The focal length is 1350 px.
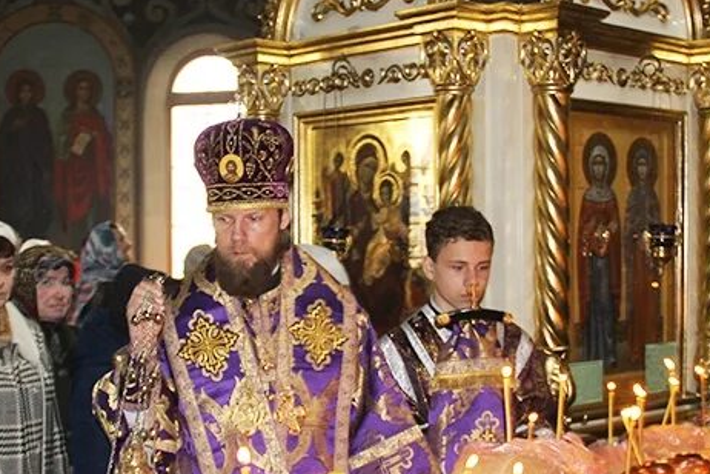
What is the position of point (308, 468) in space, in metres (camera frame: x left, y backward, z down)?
(0.11, -3.19, 0.55)

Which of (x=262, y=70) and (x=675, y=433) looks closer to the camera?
(x=675, y=433)

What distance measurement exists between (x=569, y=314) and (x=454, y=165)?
85cm

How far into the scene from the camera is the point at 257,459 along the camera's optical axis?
3156 mm

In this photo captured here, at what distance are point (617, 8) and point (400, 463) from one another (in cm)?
358

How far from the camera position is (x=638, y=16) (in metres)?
6.36

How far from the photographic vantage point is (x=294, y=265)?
10.9 ft

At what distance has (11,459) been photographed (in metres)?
3.84

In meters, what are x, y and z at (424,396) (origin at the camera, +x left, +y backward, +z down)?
(-0.20, -3.82, 0.45)

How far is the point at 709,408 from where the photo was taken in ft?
14.8

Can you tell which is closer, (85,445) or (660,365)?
(85,445)

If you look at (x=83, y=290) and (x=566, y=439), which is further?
(x=83, y=290)

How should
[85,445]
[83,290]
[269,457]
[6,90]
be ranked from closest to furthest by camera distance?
[269,457], [85,445], [83,290], [6,90]

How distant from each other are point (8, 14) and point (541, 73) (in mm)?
7449

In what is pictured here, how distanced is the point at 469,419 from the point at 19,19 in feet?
30.1

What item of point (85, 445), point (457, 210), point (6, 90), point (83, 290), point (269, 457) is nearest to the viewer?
point (269, 457)

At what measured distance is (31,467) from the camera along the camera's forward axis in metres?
3.90

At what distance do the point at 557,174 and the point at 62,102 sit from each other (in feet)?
24.0

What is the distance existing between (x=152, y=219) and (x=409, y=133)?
650cm

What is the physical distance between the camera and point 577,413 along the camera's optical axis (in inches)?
240

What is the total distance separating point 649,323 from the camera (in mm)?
6377

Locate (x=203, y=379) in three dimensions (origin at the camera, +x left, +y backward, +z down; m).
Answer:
(0.36, -3.19, 0.34)

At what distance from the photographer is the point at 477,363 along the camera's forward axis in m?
3.82
